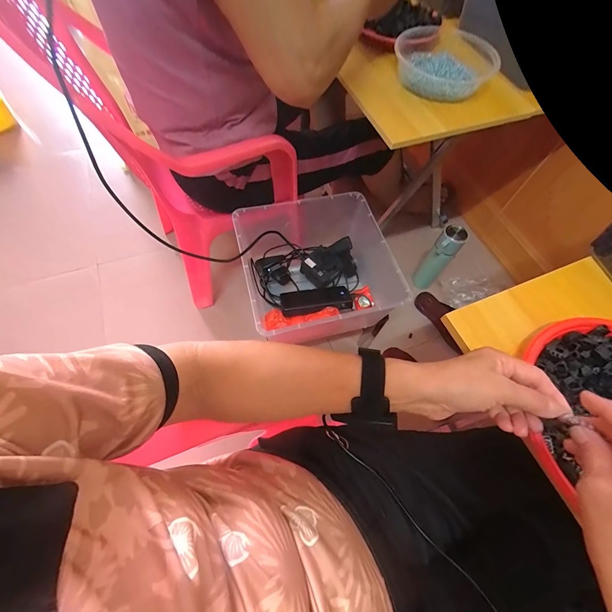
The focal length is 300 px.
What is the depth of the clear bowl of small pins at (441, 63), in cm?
58.0
